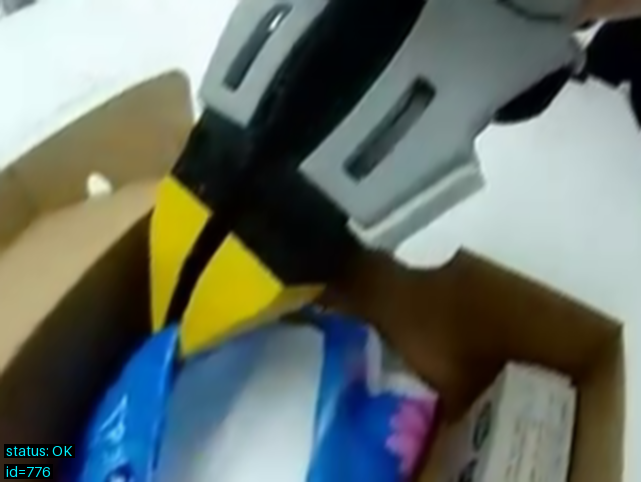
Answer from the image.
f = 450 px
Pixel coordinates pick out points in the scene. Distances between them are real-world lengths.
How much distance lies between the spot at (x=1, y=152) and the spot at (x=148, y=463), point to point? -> about 34.1 centimetres
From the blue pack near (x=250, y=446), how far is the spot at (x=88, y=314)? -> about 6.3 centimetres
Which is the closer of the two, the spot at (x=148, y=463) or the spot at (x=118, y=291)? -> the spot at (x=148, y=463)
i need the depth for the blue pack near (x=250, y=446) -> about 12.5 centimetres
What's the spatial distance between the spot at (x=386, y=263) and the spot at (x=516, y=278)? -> about 4.2 centimetres
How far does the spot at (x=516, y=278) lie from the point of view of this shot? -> about 12.7 centimetres
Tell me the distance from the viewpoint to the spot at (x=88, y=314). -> about 11.7 centimetres
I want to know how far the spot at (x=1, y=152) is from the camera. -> about 31.4 centimetres
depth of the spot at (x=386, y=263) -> about 14.4 centimetres
